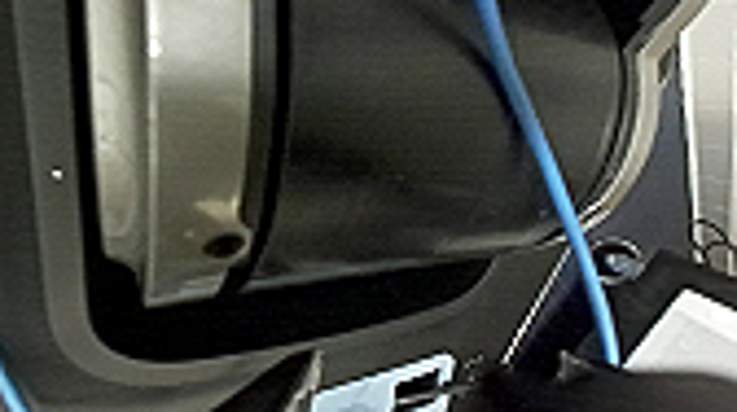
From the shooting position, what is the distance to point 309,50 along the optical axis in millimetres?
72

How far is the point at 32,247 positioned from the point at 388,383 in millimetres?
191

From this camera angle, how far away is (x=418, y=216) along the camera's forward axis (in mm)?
104

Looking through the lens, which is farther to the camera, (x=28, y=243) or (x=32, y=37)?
(x=28, y=243)

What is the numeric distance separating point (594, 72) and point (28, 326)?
20.4 cm

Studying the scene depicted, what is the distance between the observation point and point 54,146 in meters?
0.10

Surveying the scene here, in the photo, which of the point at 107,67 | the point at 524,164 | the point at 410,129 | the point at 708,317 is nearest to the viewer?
the point at 107,67

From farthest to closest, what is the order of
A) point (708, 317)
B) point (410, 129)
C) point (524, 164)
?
point (708, 317) > point (524, 164) > point (410, 129)

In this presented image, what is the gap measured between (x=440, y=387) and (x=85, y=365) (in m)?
0.20

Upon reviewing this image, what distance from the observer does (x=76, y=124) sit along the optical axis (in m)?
0.11

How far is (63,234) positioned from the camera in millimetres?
113

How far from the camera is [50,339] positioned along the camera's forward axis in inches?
5.69

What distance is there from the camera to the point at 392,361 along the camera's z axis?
24.6cm

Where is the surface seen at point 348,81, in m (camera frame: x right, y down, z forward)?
(-0.003, -0.027, 0.078)

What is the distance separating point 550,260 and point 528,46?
0.824ft

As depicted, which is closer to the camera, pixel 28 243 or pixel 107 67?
pixel 107 67

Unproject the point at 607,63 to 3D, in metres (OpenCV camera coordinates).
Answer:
(0.073, -0.046, 0.117)

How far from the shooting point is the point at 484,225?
119mm

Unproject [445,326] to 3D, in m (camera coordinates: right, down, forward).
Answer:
(0.056, 0.076, 0.269)

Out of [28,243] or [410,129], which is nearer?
[410,129]

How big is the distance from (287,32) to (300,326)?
13.3cm

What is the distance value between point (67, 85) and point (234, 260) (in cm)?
6.5

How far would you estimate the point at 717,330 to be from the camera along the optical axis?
2.241 ft
